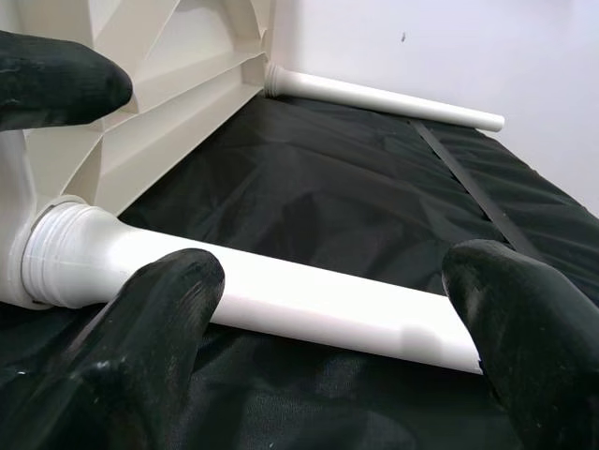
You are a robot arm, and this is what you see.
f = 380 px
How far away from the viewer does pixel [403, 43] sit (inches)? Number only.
23.2
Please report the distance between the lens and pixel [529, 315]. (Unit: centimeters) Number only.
6.6
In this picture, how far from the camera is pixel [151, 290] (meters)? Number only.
0.070
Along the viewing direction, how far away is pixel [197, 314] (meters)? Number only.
0.082
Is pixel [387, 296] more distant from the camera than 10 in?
nope
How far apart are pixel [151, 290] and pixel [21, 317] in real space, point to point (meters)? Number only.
0.103
